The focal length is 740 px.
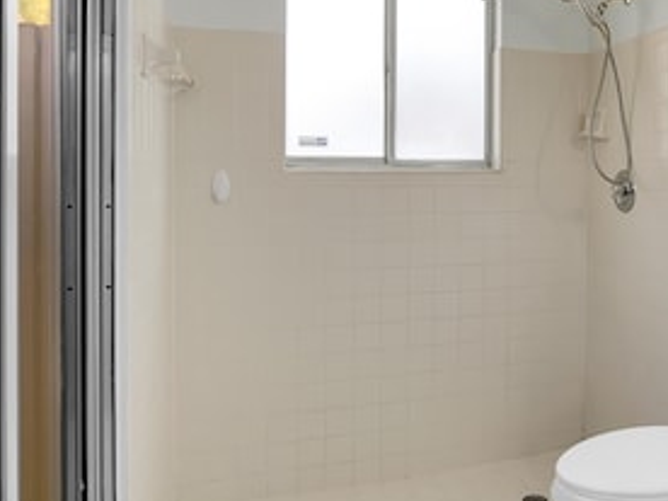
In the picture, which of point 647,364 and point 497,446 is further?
point 497,446

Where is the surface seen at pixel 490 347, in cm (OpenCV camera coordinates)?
(65, 40, 302)

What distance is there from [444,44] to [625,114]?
81 cm

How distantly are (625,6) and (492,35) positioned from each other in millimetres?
572

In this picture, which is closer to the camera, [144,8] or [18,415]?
[18,415]

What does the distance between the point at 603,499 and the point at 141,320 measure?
1271mm

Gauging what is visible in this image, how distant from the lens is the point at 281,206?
2.85 meters

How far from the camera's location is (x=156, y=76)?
2249 millimetres

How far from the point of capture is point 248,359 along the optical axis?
9.51 feet

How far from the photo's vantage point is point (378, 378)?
2974 millimetres

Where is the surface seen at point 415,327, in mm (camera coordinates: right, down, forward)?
(334, 304, 2969)

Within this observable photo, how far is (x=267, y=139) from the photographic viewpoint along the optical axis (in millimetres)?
2819

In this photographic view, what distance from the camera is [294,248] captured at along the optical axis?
2.88 metres

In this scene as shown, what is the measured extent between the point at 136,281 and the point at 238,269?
802 millimetres

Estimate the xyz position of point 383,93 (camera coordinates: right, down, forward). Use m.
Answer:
(0.20, -0.63, 2.95)

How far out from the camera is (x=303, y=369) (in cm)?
293

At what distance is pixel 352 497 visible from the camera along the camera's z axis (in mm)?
2910

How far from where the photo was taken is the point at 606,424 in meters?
2.88

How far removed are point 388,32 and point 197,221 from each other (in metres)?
1.03

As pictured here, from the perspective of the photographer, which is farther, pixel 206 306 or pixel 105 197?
pixel 206 306

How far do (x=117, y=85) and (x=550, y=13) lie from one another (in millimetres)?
1833

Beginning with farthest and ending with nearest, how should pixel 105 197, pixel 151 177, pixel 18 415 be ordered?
pixel 151 177
pixel 105 197
pixel 18 415

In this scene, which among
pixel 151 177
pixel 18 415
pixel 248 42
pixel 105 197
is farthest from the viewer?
pixel 248 42
